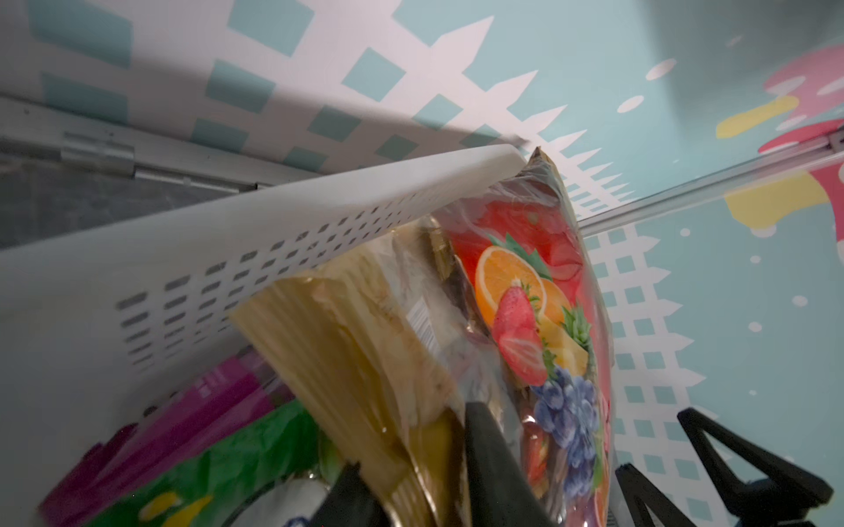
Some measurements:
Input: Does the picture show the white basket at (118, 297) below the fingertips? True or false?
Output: False.
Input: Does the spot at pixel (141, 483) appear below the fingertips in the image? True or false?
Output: True.
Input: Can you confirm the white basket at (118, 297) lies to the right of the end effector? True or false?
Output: False.
